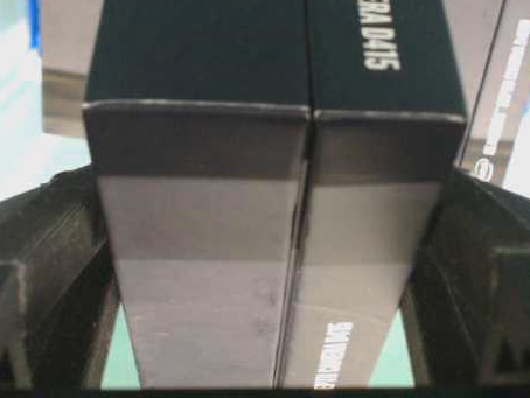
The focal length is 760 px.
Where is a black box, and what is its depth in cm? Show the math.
Location: (388, 106)
Endpoints: (313, 111), (465, 117)
Size in pixels = √((465 − 313)² + (117 − 111)²) = 152 px
Actual size ≈ 2.0 cm
Distance = focal length × actual size ÷ size in pixels = 760 × 2.0 ÷ 152 = 10.0 cm
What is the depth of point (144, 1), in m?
0.110
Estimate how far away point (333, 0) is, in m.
0.114
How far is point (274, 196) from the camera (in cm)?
11.3
